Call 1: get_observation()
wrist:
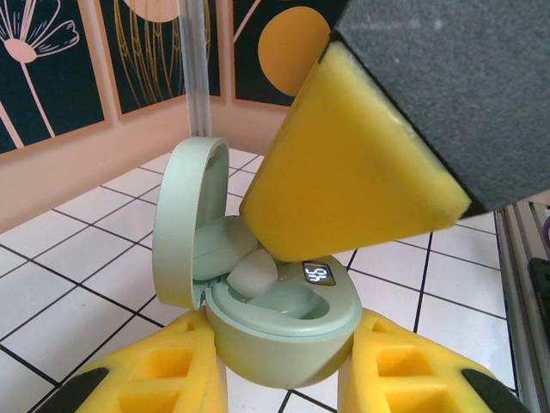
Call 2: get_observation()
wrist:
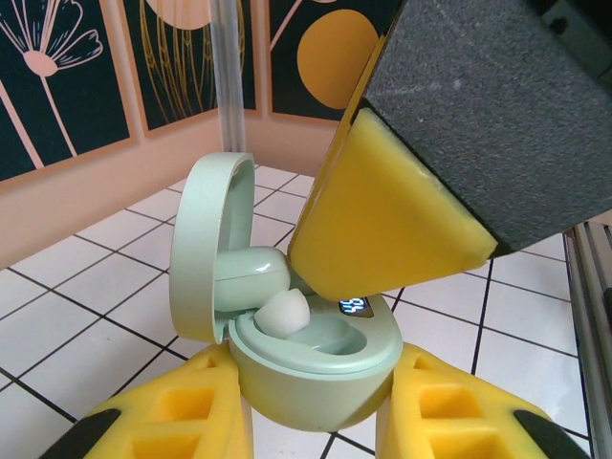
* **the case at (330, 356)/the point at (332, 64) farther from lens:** The point at (332, 64)
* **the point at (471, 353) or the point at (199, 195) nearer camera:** The point at (199, 195)
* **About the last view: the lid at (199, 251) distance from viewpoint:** 0.077 m
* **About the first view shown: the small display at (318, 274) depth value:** 0.099 m
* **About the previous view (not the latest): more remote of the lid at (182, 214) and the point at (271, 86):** The point at (271, 86)
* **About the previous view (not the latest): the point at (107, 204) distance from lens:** 0.606 m
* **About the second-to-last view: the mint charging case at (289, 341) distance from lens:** 0.074 m
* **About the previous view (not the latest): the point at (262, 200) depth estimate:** 0.066 m
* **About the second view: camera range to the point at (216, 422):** 0.064 m
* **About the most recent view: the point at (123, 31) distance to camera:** 0.610 m
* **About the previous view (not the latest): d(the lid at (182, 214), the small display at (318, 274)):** 0.044 m
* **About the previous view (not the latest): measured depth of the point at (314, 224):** 0.063 m
